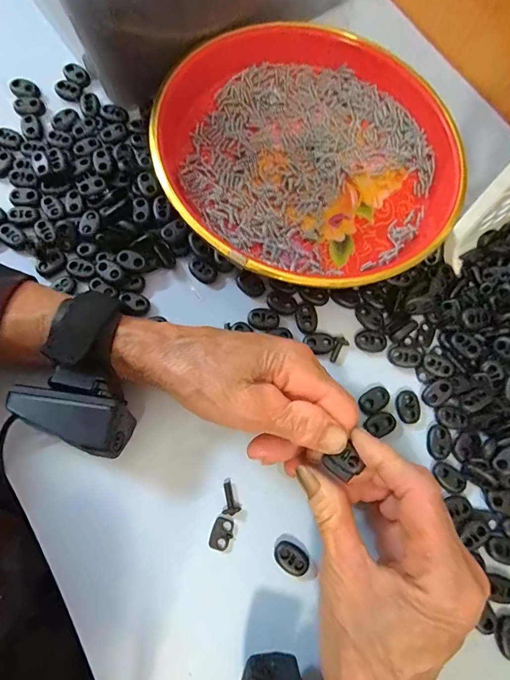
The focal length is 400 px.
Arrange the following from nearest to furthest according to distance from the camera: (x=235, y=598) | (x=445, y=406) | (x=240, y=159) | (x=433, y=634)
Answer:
(x=433, y=634), (x=235, y=598), (x=445, y=406), (x=240, y=159)

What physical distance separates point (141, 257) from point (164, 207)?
0.041 m

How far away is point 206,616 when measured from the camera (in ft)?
0.752

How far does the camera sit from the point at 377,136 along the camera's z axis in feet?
1.033

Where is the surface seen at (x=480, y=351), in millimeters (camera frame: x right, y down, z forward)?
(149, 7, 263)

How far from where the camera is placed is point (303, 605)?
0.232 meters

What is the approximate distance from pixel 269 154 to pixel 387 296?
0.139 meters

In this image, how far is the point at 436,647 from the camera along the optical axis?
0.165 meters

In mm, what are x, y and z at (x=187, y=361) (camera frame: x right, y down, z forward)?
(-35, 11, 207)

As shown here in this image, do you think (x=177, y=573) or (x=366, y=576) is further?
(x=177, y=573)

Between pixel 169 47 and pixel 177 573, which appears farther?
pixel 169 47

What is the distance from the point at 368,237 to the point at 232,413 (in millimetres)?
172

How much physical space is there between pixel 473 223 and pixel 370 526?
8.05 inches

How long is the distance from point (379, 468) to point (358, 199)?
0.646ft

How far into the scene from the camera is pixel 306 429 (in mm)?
202

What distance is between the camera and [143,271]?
0.909 feet

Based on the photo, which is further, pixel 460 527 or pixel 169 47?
pixel 169 47

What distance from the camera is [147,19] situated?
26.6cm

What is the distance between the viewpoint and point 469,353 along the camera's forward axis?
0.266m

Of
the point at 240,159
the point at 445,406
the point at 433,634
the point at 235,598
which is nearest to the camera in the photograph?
the point at 433,634

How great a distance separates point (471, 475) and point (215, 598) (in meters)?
0.173

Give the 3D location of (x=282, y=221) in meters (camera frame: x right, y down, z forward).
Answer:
(0.019, -0.083, 0.279)

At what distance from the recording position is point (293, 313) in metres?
0.283
